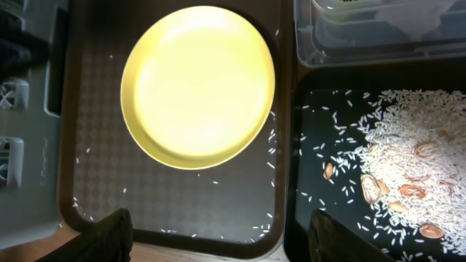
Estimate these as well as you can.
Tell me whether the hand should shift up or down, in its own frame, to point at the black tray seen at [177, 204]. down
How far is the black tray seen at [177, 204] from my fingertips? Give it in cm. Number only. 21.5
